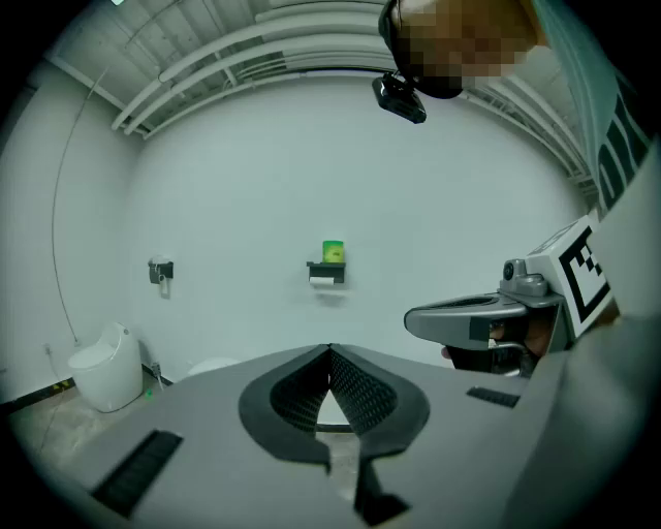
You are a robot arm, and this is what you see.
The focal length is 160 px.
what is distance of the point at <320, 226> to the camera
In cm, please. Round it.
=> 76 centimeters.
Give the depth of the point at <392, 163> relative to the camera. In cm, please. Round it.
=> 74 centimeters.
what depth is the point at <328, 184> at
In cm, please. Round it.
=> 75 centimeters.
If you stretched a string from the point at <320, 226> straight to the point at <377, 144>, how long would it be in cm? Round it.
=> 59 centimeters.
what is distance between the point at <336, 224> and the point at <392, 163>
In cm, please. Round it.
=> 48 centimeters.
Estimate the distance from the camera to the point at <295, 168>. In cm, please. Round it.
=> 76 centimeters.
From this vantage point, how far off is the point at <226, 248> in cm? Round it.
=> 79 centimeters.
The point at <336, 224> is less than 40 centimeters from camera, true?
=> No.
